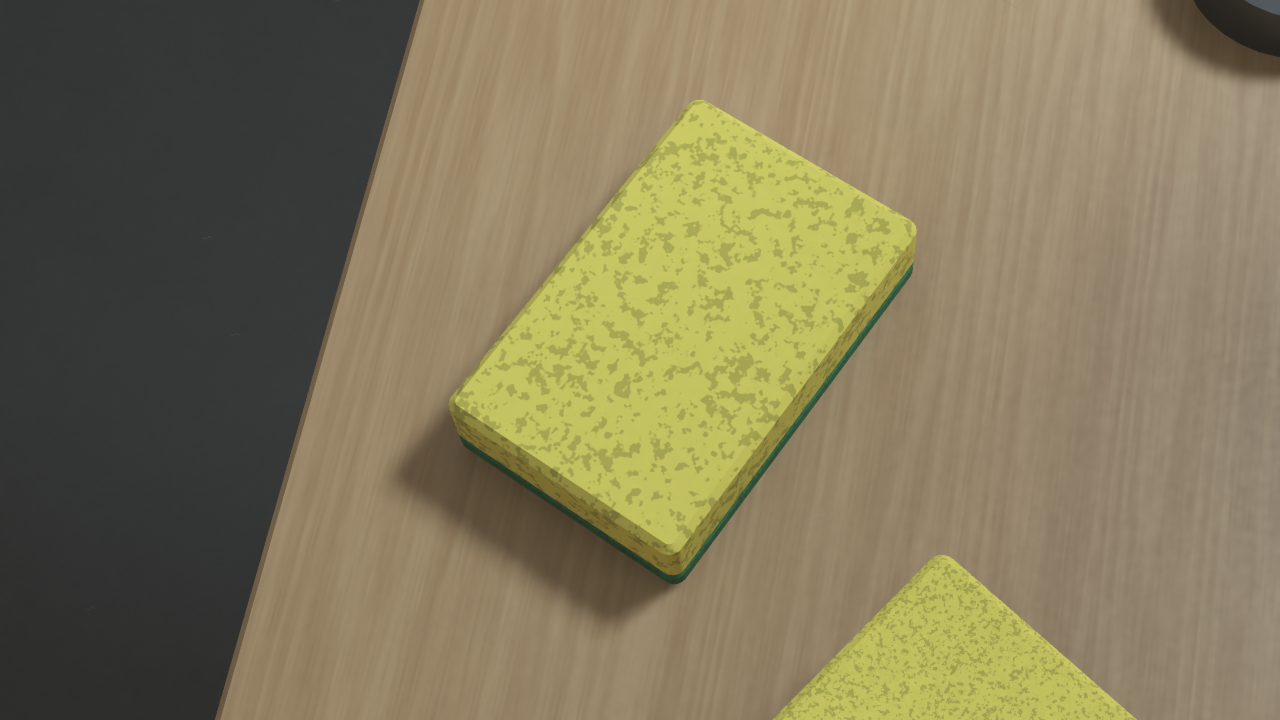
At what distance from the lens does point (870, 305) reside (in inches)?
21.53

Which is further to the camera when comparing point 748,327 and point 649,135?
point 649,135

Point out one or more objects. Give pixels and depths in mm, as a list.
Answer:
- sponge (685, 338): 538 mm

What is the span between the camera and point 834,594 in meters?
0.53

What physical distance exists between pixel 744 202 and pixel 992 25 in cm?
10.1

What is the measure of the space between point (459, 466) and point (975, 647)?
147 millimetres

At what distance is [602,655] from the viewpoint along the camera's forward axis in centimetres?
53.1

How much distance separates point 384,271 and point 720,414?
0.11 metres

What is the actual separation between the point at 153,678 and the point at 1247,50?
103.0 cm

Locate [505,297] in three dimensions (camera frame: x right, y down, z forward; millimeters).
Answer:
(-36, -17, 575)

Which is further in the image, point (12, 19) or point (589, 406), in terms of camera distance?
point (12, 19)

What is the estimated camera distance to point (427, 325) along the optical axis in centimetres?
57.3

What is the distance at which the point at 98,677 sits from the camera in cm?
144.5

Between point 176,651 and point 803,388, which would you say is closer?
point 803,388

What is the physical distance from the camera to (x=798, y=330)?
537 millimetres

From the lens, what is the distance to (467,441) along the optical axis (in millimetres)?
552

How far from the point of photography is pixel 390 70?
1.63 m

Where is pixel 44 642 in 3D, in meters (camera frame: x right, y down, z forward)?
(-0.406, 0.193, 1.458)
